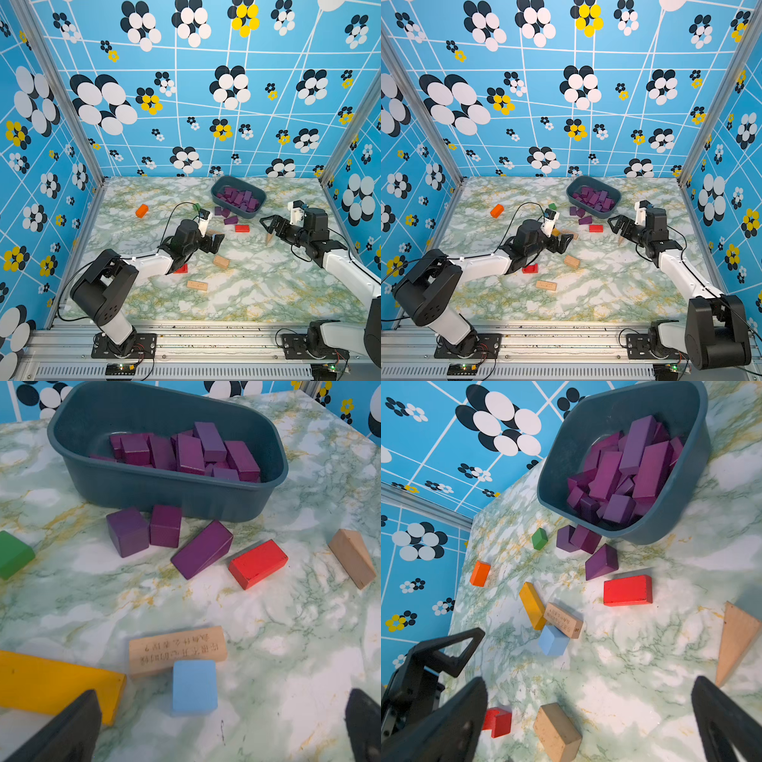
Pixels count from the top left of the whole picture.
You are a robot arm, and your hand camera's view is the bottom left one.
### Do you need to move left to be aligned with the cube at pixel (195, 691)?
Yes.

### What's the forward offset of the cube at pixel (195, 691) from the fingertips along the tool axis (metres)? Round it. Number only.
0.05

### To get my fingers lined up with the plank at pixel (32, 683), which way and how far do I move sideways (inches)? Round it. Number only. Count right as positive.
-5

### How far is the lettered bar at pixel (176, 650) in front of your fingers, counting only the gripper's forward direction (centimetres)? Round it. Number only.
9

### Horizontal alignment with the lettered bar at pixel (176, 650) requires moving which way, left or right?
left

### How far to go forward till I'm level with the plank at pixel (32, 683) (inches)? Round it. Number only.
2

